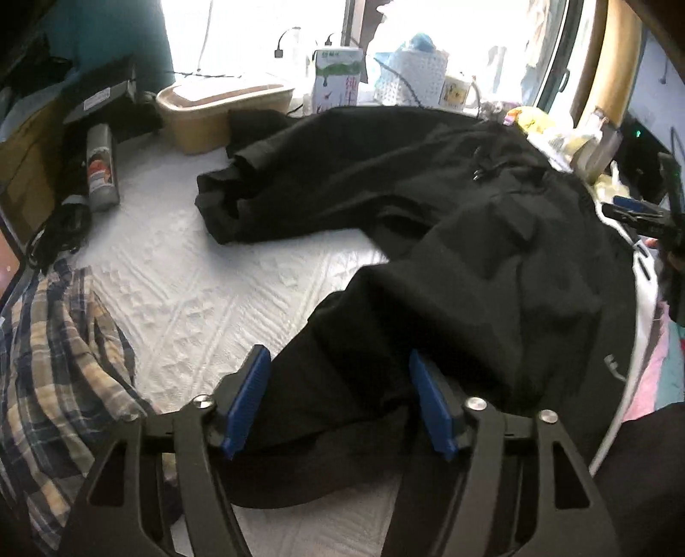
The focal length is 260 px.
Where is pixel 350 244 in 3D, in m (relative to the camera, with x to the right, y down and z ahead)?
(0.007, -0.027, 0.176)

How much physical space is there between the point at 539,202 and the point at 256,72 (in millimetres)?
382

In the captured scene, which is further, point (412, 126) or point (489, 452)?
point (412, 126)

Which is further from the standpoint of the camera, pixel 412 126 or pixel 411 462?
pixel 412 126

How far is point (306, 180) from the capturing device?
0.174 m

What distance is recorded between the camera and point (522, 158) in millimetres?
264

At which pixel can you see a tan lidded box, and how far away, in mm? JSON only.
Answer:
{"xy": [218, 112], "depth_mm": 198}

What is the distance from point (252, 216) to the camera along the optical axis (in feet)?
0.486

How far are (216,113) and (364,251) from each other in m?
0.201

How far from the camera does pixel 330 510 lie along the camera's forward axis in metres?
0.088

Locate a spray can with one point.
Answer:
[102, 167]

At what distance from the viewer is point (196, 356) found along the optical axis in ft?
0.395

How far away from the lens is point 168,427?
61 millimetres

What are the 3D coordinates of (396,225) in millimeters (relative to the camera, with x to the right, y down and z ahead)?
(38, -40, 173)

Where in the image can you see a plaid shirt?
[56, 364]

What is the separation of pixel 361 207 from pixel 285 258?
62mm

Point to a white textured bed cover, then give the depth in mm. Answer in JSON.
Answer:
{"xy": [206, 291], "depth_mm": 143}

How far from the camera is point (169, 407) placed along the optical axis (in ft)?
0.334

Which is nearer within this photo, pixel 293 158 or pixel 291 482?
pixel 291 482

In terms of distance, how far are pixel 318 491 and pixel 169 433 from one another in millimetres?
73

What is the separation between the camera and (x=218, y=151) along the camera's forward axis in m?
0.236
